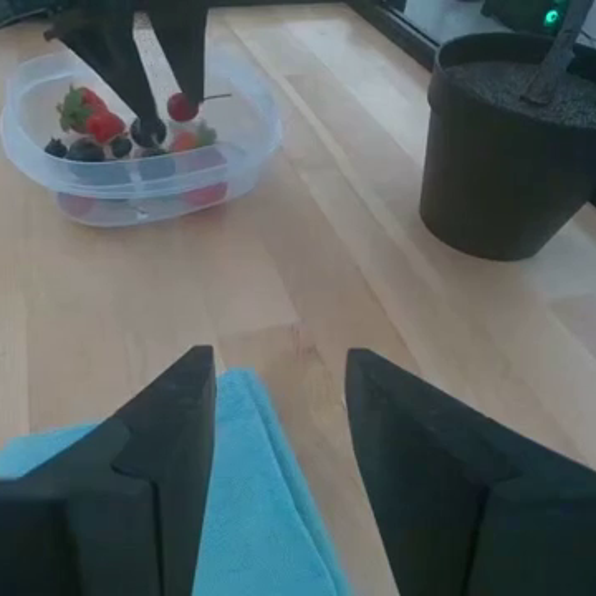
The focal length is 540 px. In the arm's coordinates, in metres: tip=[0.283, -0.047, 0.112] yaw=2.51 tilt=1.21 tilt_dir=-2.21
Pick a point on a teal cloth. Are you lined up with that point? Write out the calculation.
Teal cloth: at (267, 553)
Going straight down, the gripper lands at: (252, 579)
Error right in the image ≈ 0.005 m
Error up in the image ≈ 0.008 m
Image right, in the arm's axes = (cos(yaw), sin(yaw)) = (cos(2.51), sin(2.51)) = (-0.807, 0.590)
Image up, in the arm's axes = (-sin(yaw), cos(yaw)) = (-0.590, -0.807)
Move = error right × image right + error up × image up = 0.005 × (-0.807, 0.590) + 0.008 × (-0.590, -0.807) = (-0.009, -0.004) m
Target = tip + move = (0.283, -0.047) + (-0.009, -0.004) = (0.274, -0.051) m
Distance to move = √((-0.009)² + (-0.004)²) = 0.010 m
Lined up (within 0.02 m)? 0.010 < 0.02, so yes
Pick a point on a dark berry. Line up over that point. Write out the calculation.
Dark berry: at (146, 131)
Going straight down, the gripper lands at: (252, 579)
Error right in the image ≈ -0.065 m
Error up in the image ≈ 0.272 m
Image right, in the arm's axes = (cos(yaw), sin(yaw)) = (cos(2.51), sin(2.51)) = (-0.807, 0.590)
Image up, in the arm's axes = (-sin(yaw), cos(yaw)) = (-0.590, -0.807)
Move = error right × image right + error up × image up = -0.065 × (-0.807, 0.590) + 0.272 × (-0.590, -0.807) = (-0.108, -0.258) m
Target = tip + move = (0.283, -0.047) + (-0.108, -0.258) = (0.175, -0.305) m
Distance to move = √((-0.108)² + (-0.258)²) = 0.280 m
Lined up before the move (within 0.02 m)? 0.280 ≥ 0.02, so no
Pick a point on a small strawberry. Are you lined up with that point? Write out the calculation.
Small strawberry: at (83, 101)
Going straight down, the gripper lands at: (252, 579)
Error right in the image ≈ -0.113 m
Error up in the image ≈ 0.304 m
Image right, in the arm's axes = (cos(yaw), sin(yaw)) = (cos(2.51), sin(2.51)) = (-0.807, 0.590)
Image up, in the arm's axes = (-sin(yaw), cos(yaw)) = (-0.590, -0.807)
Move = error right × image right + error up × image up = -0.113 × (-0.807, 0.590) + 0.304 × (-0.590, -0.807) = (-0.088, -0.312) m
Target = tip + move = (0.283, -0.047) + (-0.088, -0.312) = (0.195, -0.359) m
Distance to move = √((-0.088)² + (-0.312)²) = 0.324 m
Lined up (within 0.02 m)? 0.324 ≥ 0.02, so no
